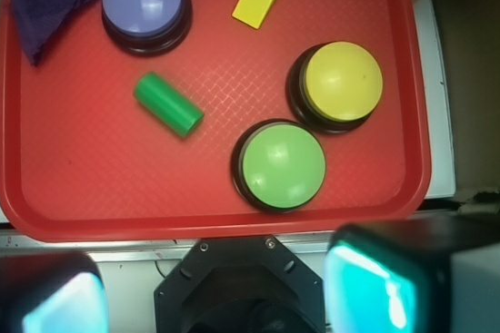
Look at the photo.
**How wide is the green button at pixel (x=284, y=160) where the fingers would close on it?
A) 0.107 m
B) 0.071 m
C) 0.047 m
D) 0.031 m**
B) 0.071 m

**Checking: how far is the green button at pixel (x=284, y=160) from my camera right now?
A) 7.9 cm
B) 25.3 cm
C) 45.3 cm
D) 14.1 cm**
B) 25.3 cm

